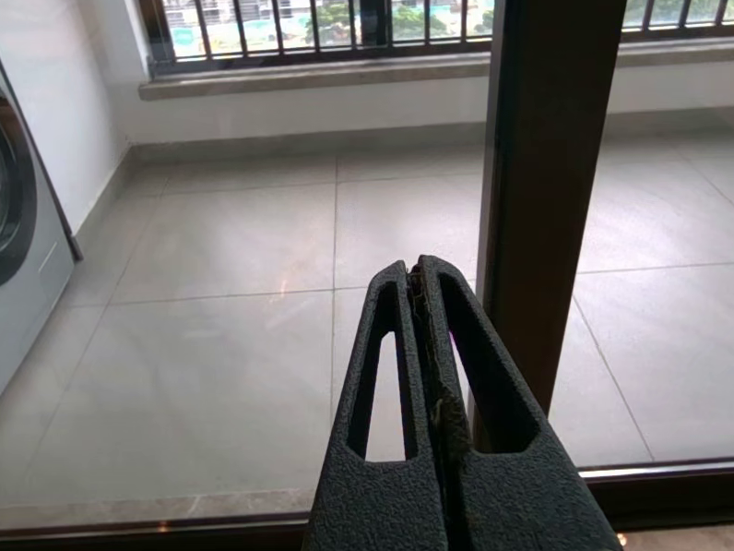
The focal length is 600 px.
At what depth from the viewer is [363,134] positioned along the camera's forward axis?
2162 mm

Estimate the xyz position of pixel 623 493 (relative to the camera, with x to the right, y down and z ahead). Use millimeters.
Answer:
(431, 366, 977)

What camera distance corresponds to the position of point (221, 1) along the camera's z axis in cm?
200.2

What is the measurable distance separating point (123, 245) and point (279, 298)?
56.7cm

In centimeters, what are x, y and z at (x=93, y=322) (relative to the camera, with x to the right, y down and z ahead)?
(-70.0, 12.2, 151.2)

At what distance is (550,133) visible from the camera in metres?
0.543

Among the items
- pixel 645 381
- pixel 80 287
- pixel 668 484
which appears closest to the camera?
pixel 668 484

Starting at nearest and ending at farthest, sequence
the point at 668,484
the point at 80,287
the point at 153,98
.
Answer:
the point at 668,484, the point at 80,287, the point at 153,98

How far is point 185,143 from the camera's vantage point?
2154 mm

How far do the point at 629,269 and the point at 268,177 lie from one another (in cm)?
116.8

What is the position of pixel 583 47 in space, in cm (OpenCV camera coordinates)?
(18.0, -18.9, 49.7)

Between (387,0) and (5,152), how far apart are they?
4.274 feet

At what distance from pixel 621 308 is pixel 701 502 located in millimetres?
576

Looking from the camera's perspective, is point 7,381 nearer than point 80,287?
Yes

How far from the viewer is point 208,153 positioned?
213.7cm

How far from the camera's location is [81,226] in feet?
5.812

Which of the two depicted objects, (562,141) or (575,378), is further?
(575,378)

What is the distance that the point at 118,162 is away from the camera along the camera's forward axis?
6.705 feet

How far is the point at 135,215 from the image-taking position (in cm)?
188.8

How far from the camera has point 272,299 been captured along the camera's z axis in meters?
1.548

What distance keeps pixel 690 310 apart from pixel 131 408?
1.349 meters

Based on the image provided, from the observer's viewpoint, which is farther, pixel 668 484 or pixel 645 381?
pixel 645 381

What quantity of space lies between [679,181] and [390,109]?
3.224 feet
